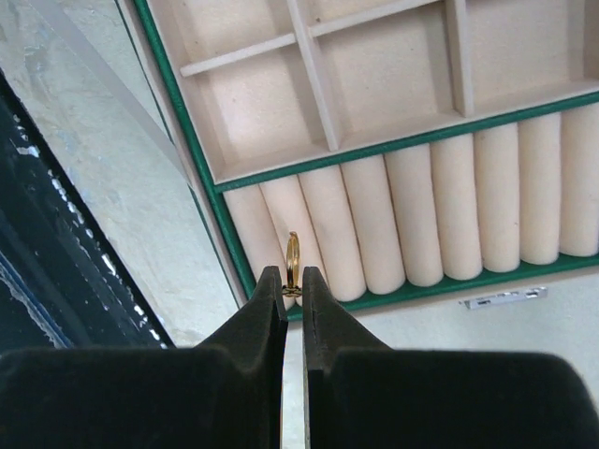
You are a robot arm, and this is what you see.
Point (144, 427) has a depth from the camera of 3.0 cm.
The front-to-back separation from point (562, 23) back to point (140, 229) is 9.2 cm.
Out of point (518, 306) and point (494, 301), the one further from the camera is point (518, 306).
